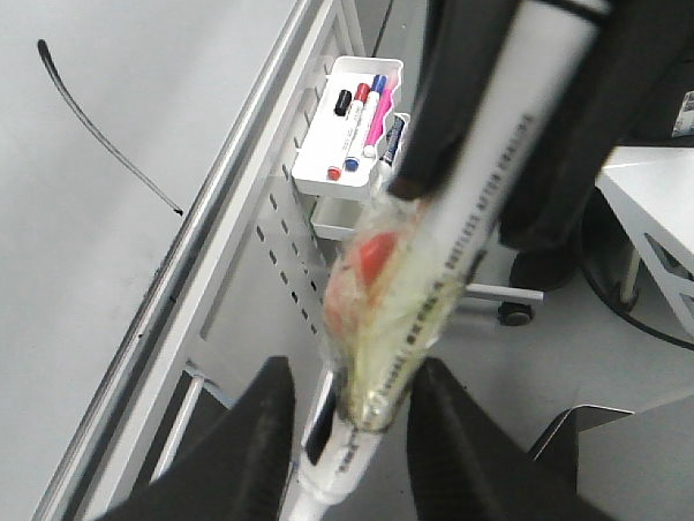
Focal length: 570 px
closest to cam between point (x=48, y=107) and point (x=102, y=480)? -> point (x=48, y=107)
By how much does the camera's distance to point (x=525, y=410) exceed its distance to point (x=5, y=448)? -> 82.3 cm
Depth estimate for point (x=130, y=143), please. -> 35.1 cm
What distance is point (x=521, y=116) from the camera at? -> 8.8 cm
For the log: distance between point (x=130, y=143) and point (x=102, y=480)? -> 21.6 cm
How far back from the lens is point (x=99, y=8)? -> 31.4 cm
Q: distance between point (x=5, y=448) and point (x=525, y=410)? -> 99.0 cm
